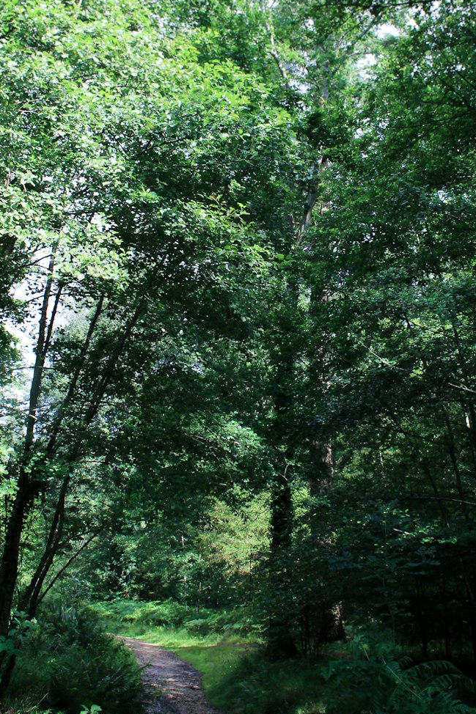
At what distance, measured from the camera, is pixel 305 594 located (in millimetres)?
7587

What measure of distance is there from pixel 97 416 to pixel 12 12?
5.00 m

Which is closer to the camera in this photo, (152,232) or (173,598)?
(152,232)

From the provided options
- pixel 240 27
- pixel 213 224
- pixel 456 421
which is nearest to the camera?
pixel 213 224

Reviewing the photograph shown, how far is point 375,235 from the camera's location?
9.40 metres

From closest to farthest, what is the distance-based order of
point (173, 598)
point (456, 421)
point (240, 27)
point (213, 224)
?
point (213, 224)
point (456, 421)
point (240, 27)
point (173, 598)

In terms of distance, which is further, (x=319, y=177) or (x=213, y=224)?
(x=319, y=177)

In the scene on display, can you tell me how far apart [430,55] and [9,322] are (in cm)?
863

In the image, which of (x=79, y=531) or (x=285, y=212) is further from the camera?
(x=285, y=212)

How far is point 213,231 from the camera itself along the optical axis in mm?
7892

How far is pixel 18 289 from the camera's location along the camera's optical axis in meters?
8.49

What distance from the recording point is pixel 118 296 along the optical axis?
321 inches

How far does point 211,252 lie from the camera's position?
807 cm

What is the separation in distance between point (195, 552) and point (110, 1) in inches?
566

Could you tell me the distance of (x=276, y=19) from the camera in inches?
560

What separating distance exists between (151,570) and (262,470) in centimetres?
1678

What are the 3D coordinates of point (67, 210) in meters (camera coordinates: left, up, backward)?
(1.94, 1.67, -7.25)

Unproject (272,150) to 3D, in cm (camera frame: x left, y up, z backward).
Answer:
(-48, 288, -902)

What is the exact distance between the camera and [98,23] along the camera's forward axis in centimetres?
770

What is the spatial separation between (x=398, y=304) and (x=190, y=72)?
4214 millimetres

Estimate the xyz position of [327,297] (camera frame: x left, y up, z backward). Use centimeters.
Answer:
(-172, 117, -1279)

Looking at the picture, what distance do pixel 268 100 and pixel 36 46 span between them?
5704 mm

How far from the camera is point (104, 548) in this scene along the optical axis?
2065cm
